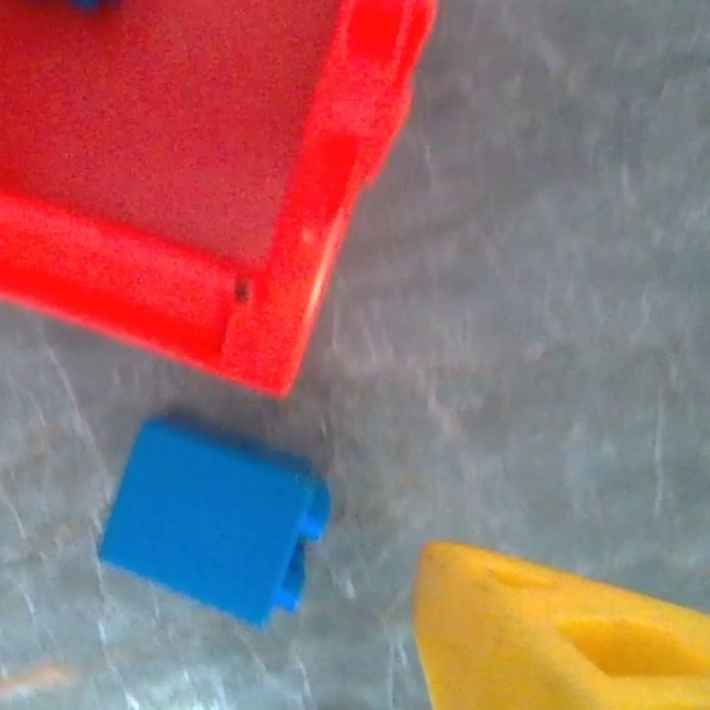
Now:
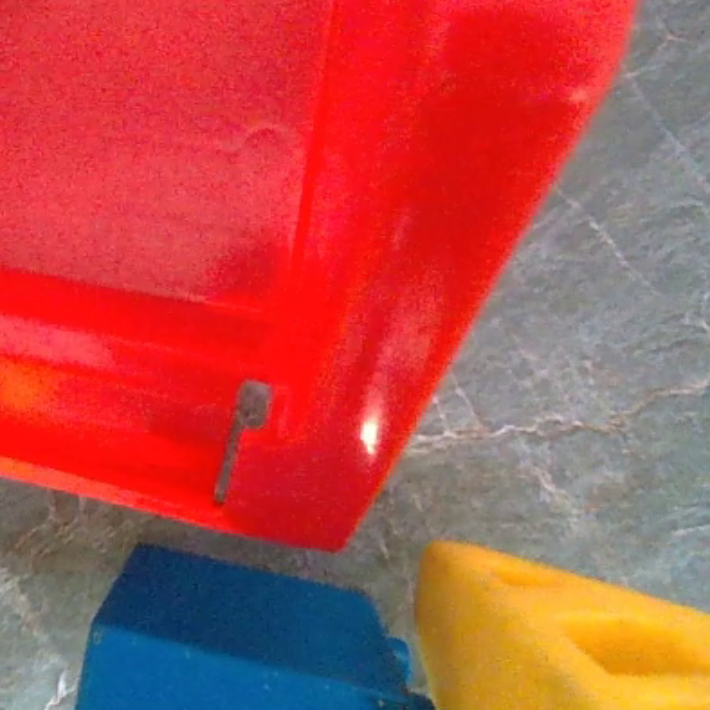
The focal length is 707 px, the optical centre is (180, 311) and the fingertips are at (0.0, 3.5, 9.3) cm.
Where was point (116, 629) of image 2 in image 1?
[152, 431]
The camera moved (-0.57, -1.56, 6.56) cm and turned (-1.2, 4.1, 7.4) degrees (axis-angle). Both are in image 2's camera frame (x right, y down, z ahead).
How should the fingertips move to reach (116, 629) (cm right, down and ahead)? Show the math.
Same point in image 1: (152, 431)
Lens distortion: small
With the camera's turn undone = (152, 431) rotated by (1.2, -4.1, -7.4) degrees = (116, 422)
Disparity in y = 422 - 629 = -207 px
Pixels from centre = 422 - 311 = 111 px
Depth = (focal length * move down - pixels from centre * move ahead) / disparity = (707 * (-1.56) - 111 * 6.56) / (-207) = (-1102.92 - 728.16) / (-207) = -1831.08 / (-207) = 8.8 cm
Right of the camera = (x - centre x) * depth / focal length = (116 - 180) * 8.8 / 707 = -0.8 cm
Down from the camera = (y - centre y) * depth / focal length = (629 - 311) * 8.8 / 707 = 4.0 cm
Offset = (right, down, depth) - fingertips = (-0.8, 4.0, 8.8) - (0.0, 3.5, 9.3) = (-0.8, 0.5, -0.5) cm
If I closed now, would that point be between the fingertips? yes
